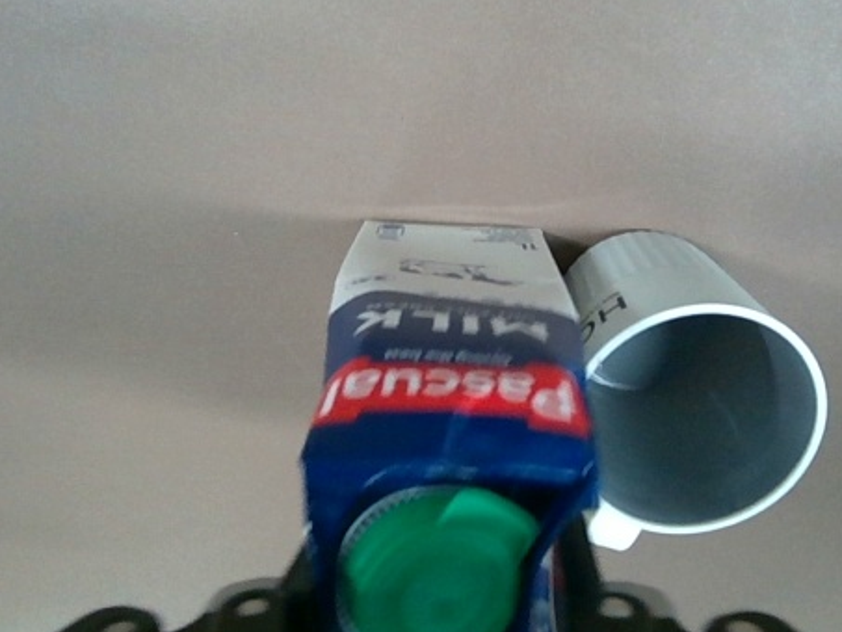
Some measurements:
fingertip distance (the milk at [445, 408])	2.0 in
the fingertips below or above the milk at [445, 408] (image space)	below
